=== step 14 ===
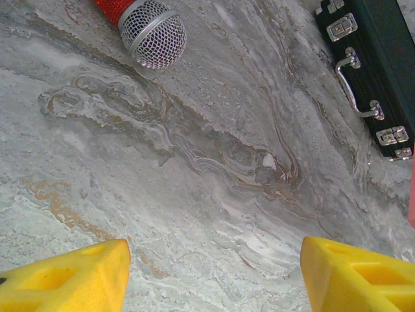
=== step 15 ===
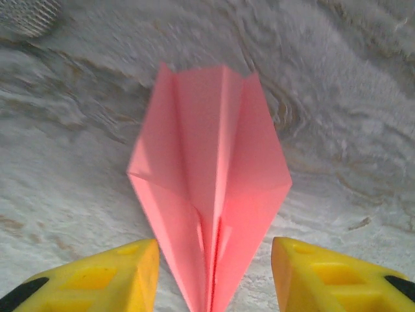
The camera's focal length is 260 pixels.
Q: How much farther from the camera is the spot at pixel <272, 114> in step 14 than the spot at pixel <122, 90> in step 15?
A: 4.3 inches.
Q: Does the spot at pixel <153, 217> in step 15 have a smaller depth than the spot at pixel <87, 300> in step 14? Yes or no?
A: No.
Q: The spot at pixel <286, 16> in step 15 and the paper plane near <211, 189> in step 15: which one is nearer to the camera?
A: The paper plane near <211, 189> in step 15.
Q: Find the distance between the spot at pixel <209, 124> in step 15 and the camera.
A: 6.6 inches.
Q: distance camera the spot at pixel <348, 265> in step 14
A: 2.7 inches.
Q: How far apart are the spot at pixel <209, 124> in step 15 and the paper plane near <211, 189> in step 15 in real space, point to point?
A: 1.7 inches.
